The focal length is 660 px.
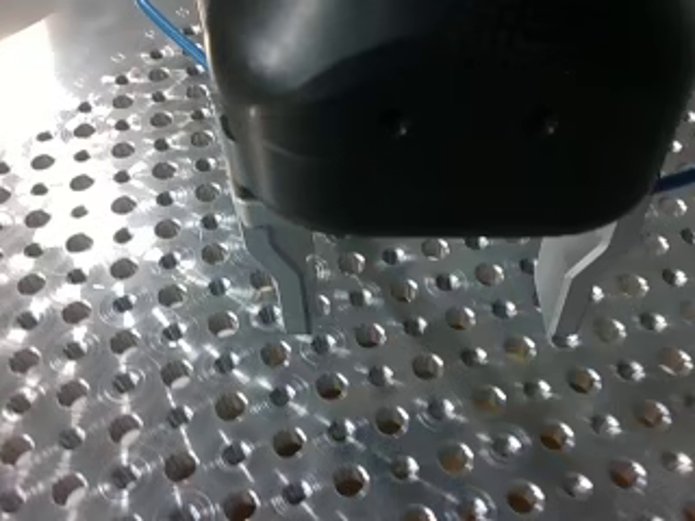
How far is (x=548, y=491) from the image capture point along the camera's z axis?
167 millimetres

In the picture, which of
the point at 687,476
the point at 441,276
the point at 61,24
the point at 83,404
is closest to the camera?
the point at 687,476

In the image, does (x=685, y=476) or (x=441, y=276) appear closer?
(x=685, y=476)

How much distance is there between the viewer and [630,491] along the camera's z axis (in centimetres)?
16.6

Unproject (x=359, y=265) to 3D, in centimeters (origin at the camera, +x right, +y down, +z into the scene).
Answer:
(0.4, 0.2, 21.5)

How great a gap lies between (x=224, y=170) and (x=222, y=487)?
11.7 centimetres

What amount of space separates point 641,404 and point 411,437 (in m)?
0.066

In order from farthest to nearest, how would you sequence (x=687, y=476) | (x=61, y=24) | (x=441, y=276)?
(x=61, y=24)
(x=441, y=276)
(x=687, y=476)

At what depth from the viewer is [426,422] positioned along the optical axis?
0.181 meters

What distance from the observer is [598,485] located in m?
0.168

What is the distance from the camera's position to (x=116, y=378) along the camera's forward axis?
19.3 centimetres

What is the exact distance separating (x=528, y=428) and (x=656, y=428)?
3.5 centimetres

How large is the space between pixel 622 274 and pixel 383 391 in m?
0.087

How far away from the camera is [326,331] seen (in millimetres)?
200

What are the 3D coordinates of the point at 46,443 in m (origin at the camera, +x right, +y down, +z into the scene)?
(-0.081, 0.050, 0.182)

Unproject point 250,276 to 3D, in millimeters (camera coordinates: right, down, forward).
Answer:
(-31, 5, 213)

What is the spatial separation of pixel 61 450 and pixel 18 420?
1.7 cm

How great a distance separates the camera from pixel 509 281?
20.8 cm

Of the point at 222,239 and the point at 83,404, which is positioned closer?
the point at 83,404

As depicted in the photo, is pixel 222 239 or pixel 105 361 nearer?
pixel 105 361

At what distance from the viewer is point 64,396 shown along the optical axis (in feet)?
0.625

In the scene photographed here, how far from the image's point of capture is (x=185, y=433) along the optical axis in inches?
7.15

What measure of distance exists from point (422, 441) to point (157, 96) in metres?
0.177
